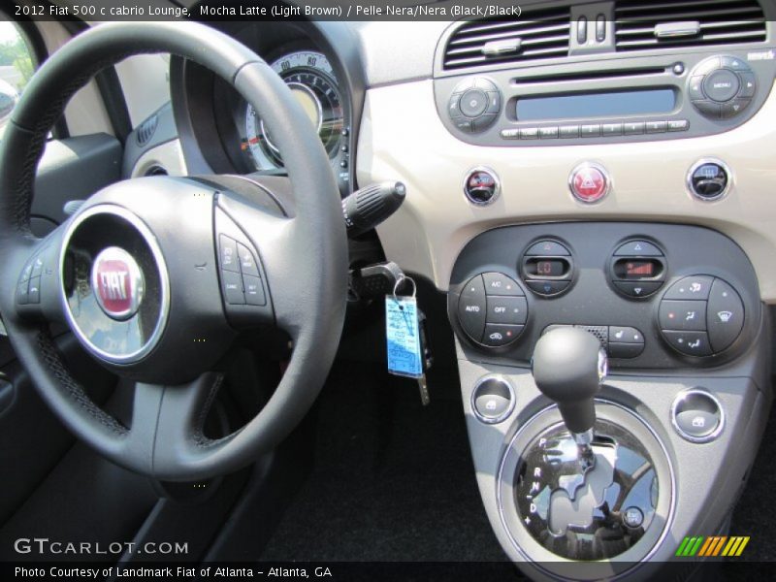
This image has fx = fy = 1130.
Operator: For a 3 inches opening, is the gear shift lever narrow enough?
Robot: yes
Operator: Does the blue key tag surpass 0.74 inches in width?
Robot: yes
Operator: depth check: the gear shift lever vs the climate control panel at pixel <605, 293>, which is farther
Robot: Of the gear shift lever and the climate control panel at pixel <605, 293>, the one with the larger depth is the climate control panel.
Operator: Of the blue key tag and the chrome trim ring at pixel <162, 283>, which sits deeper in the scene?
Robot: From the camera's viewpoint, the farther of the blue key tag and the chrome trim ring at pixel <162, 283> is the blue key tag.
